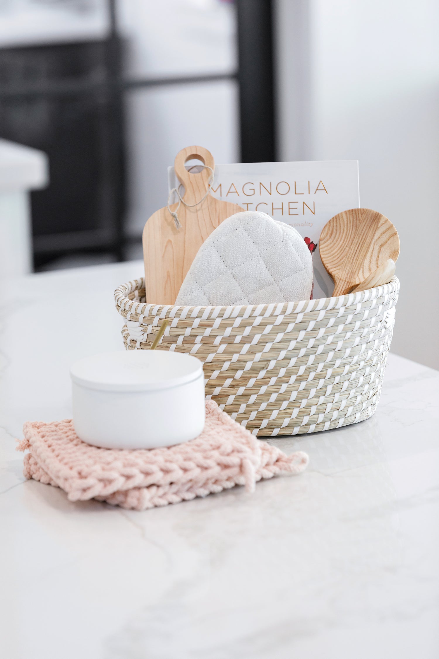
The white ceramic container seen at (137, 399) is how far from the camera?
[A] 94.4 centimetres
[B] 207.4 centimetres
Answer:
A
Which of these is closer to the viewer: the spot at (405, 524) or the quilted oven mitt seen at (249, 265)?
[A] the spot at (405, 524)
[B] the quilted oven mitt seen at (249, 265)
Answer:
A
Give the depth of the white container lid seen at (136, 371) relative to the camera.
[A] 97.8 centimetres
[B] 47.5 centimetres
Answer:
A
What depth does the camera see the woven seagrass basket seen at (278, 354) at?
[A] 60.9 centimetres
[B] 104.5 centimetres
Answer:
B
